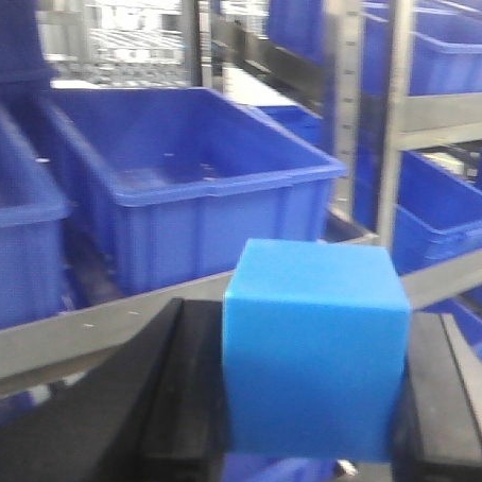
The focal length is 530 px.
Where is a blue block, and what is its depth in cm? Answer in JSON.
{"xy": [313, 351], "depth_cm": 9.3}
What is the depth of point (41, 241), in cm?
58.6
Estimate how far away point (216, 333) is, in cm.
10.0
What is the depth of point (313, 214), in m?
0.857
